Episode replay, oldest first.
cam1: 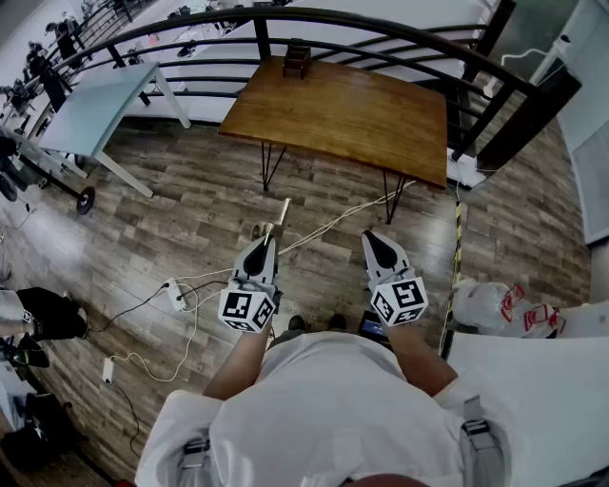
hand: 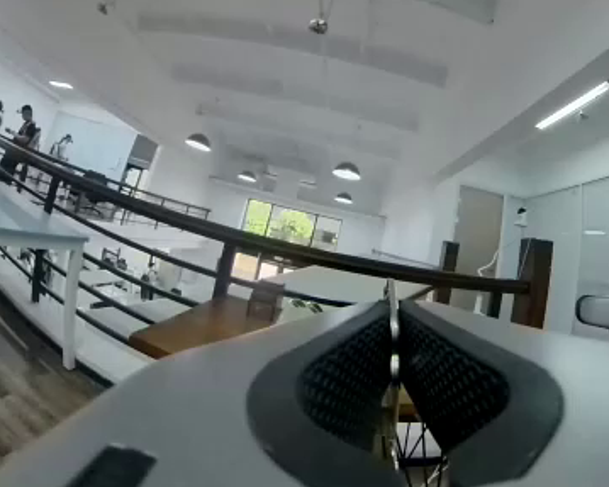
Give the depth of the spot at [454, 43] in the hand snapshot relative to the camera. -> Approx. 7.4 ft.
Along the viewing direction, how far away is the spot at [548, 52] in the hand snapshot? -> Approx. 2.7 ft.
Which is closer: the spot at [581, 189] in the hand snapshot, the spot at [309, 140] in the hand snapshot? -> The spot at [581, 189] in the hand snapshot.
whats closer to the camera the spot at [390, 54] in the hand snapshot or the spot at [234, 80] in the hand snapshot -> The spot at [390, 54] in the hand snapshot.
